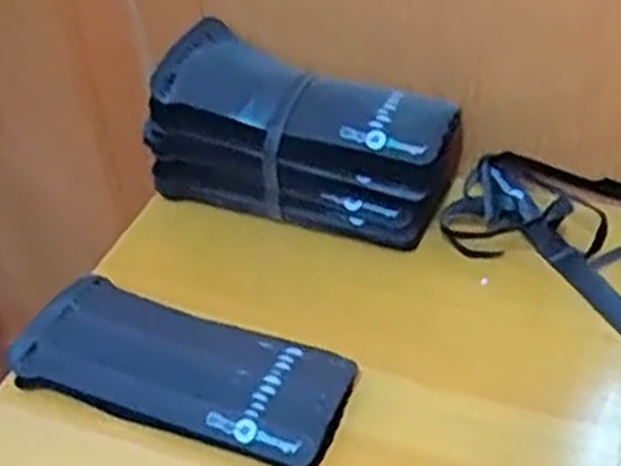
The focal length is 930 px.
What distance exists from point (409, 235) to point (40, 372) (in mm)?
254

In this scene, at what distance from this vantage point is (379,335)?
0.618 meters

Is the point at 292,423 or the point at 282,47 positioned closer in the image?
the point at 292,423

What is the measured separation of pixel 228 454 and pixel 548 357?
0.687ft

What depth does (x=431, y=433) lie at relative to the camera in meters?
0.526

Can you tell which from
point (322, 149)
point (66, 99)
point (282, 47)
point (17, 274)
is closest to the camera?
point (322, 149)

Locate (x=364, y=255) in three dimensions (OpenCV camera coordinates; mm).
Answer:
(38, 16, 649)

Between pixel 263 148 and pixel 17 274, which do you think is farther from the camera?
pixel 17 274

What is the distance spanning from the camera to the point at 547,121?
0.657 m

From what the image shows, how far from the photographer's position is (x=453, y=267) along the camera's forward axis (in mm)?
633

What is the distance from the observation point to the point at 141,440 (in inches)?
20.99

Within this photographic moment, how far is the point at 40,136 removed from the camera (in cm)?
86.1

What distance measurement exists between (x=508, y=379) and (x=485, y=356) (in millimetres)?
21

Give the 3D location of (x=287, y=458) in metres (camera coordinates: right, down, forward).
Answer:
(-0.013, 0.124, 0.512)

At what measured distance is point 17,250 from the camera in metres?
0.934

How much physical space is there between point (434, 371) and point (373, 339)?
0.047m

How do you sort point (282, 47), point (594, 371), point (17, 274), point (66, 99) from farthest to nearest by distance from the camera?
point (17, 274)
point (66, 99)
point (282, 47)
point (594, 371)

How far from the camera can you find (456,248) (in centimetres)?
63.8

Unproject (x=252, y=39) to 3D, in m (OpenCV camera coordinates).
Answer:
(-0.043, -0.145, 0.700)

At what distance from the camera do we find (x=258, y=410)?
0.530 metres

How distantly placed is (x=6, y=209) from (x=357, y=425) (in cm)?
52.5

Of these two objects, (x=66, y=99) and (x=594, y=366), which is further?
(x=66, y=99)

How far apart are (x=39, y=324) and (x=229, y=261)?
14.1 cm
